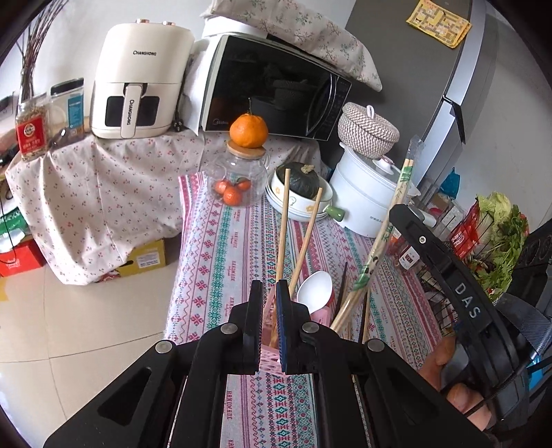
What distance is the point at column 147, row 257 from the camera at? I need it in mm.
Roughly 567 mm.

Which object lies further away from the lens, the point at column 422, row 161 or the point at column 340, row 243?
The point at column 422, row 161.

Depth-wise, how much farther is the point at column 317, row 104 than the point at column 234, row 224? I need it in mm.
Roughly 133 mm.

Tell me how far it is between the point at column 234, row 224 and the point at column 355, row 254. I need it in mm.
Roughly 298 mm.

Measure the straight-line distance from the point at column 345, row 130 to the point at column 147, row 257. I need it in mm.
Roughly 671 mm.

Quick check: how far is the point at column 317, row 104 from the point at column 422, row 161? I need it in mm.
Roughly 428 mm.

Can you tell how far the point at column 345, row 130 is from the camera? I need it in mm.
Roughly 480 mm.

